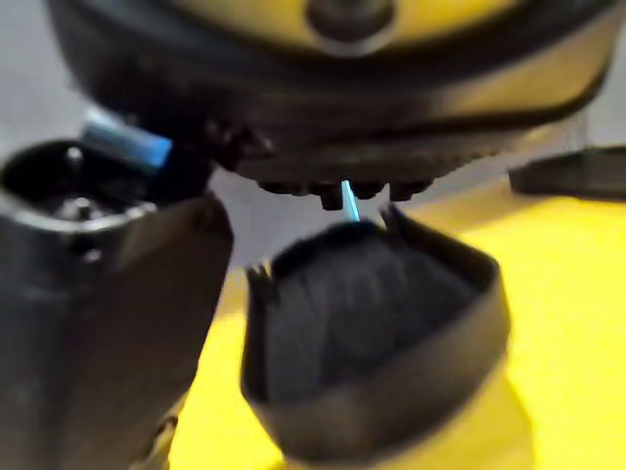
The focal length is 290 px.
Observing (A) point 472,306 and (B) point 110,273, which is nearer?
(B) point 110,273

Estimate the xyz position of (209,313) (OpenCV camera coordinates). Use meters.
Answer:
(-0.031, 0.020, 0.080)

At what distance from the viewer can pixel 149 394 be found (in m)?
0.068

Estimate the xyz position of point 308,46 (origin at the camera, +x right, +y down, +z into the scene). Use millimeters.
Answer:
(-2, -31, 47)

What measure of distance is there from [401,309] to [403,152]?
78 mm

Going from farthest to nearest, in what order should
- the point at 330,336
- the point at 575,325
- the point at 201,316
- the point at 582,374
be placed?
the point at 575,325 → the point at 582,374 → the point at 330,336 → the point at 201,316

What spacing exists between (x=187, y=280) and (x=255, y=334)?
80mm

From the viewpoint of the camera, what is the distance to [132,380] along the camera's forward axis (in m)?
0.062

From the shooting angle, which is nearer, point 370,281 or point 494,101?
point 494,101

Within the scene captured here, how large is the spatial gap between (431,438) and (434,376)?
2.9 cm

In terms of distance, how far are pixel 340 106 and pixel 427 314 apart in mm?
90

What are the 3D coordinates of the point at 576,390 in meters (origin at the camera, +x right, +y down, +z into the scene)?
(0.130, 0.076, 0.148)

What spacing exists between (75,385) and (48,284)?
21mm

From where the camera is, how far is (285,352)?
122 mm

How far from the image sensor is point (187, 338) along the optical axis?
73mm

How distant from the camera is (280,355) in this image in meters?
0.122

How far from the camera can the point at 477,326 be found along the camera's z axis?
9.5cm

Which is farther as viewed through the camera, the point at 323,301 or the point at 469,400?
the point at 323,301

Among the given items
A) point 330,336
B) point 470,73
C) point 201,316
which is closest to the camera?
point 470,73

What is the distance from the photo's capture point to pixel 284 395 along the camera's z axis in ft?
0.359

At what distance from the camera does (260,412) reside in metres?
0.110

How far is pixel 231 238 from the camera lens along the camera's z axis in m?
0.081
